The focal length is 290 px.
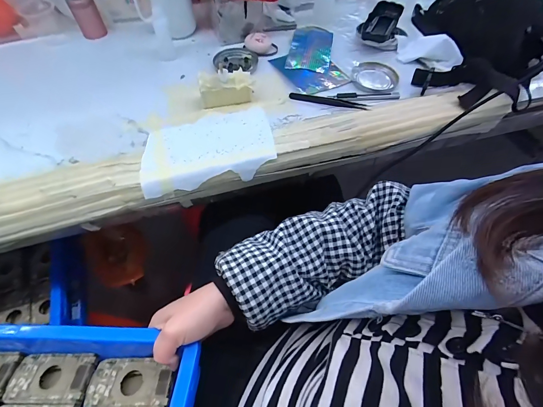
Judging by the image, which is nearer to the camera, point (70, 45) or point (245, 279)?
point (245, 279)

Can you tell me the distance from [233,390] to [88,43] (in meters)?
0.660

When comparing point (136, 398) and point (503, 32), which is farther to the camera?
point (503, 32)

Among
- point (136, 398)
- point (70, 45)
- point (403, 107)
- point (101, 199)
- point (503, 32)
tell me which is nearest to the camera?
point (136, 398)

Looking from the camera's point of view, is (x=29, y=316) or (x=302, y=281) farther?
(x=29, y=316)

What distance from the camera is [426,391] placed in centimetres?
14.9

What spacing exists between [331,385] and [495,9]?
0.699m

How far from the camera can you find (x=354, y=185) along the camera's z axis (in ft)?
1.964

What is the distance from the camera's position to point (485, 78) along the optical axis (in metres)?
0.473

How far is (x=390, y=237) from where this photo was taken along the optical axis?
0.329 m

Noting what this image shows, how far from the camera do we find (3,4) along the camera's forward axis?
1.711ft

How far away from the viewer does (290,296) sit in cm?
31.6

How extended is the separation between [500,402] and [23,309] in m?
0.647

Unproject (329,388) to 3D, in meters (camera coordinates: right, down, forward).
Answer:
(0.035, 0.113, 0.175)

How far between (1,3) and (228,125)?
49.6 cm

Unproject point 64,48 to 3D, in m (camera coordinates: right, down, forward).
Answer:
(-0.395, -0.297, 0.549)

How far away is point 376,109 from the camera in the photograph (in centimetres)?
45.0

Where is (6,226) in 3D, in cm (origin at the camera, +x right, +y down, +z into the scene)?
(-31.9, 2.7, 34.6)

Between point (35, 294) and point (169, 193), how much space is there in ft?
1.161

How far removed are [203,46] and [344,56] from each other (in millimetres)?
272

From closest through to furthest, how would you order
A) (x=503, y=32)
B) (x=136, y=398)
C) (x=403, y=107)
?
(x=136, y=398) → (x=403, y=107) → (x=503, y=32)

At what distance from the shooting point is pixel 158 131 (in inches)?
16.99

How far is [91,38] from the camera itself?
22.34 inches
